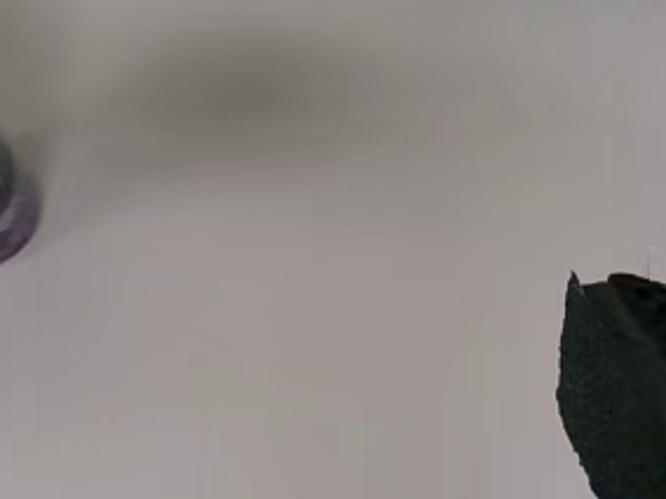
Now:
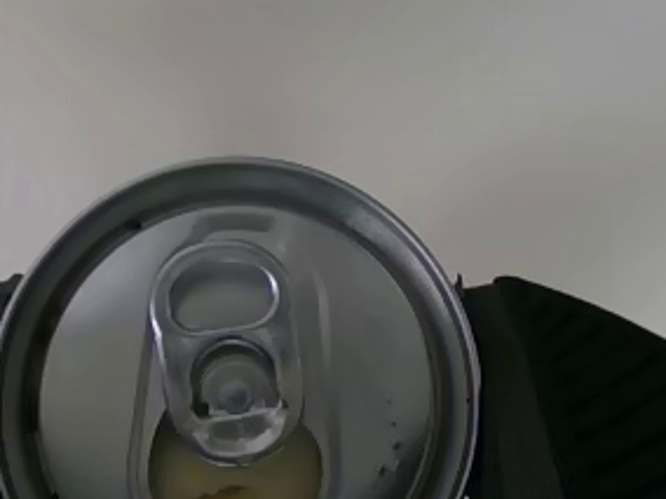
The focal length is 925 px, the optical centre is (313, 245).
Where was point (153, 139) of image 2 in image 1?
[120, 39]
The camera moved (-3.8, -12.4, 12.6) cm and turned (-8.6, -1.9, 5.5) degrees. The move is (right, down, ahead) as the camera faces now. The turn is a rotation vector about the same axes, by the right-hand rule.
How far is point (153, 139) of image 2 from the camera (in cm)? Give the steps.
Same point in image 1: (120, 39)
Lens distortion: small
With the camera's turn undone = (120, 39) rotated by (8.6, 1.9, -5.5) degrees = (118, -92)
Shift in y = -92 − 139 = -231 px
Pixels from centre = -92 − 245 = -337 px
Depth = (focal length × move down − pixels from centre × move ahead) ÷ shift = (925 × (-12.4) − (-337) × 12.6) ÷ (-231) = (-11470 − (-4246.2)) ÷ (-231) = -7223.8 ÷ (-231) = 31.3 cm
